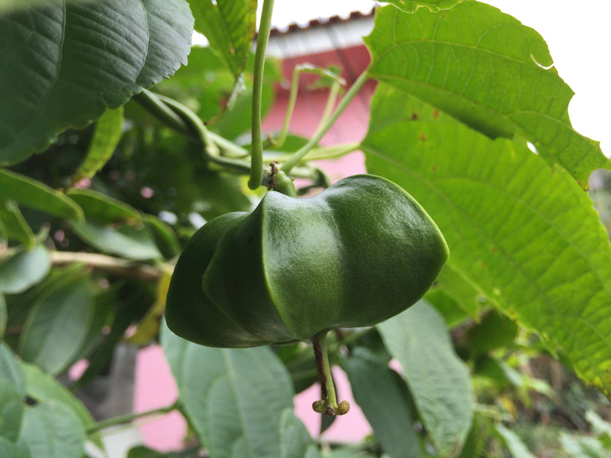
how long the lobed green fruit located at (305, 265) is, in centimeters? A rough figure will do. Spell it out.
five centimetres
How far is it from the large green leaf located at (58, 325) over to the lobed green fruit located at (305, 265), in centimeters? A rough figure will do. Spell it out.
sixteen centimetres
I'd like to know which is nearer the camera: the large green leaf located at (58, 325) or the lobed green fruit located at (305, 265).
the lobed green fruit
